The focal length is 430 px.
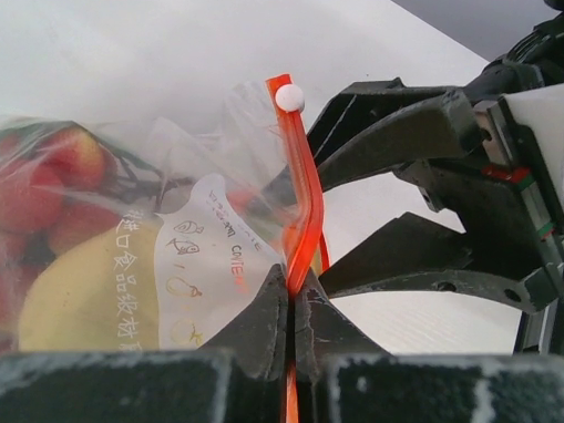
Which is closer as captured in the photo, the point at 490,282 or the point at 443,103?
the point at 443,103

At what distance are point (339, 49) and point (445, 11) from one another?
0.20 m

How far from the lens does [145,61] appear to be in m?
0.39

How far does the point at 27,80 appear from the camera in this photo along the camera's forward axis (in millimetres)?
348

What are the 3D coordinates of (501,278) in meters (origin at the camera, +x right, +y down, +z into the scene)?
(0.090, 0.028, 0.173)

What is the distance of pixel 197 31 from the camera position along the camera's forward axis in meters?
0.42

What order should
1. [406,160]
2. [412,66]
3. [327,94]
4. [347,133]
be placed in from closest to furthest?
[406,160] < [347,133] < [327,94] < [412,66]

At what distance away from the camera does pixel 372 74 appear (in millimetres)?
452

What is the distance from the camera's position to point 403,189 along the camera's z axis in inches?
15.43

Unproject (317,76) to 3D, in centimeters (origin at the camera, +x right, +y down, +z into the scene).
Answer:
(3.5, -13.3, 42.9)

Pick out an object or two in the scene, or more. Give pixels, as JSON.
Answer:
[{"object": "small white bead", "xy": [290, 96]}, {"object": "bag", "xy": [109, 235]}]

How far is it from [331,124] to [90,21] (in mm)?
290

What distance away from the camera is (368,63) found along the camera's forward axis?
45.8cm

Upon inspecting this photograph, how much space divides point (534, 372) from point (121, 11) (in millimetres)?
452

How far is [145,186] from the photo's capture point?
329mm

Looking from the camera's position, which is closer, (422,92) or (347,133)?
(422,92)

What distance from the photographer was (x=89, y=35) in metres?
0.38

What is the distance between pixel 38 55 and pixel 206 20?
15.4cm
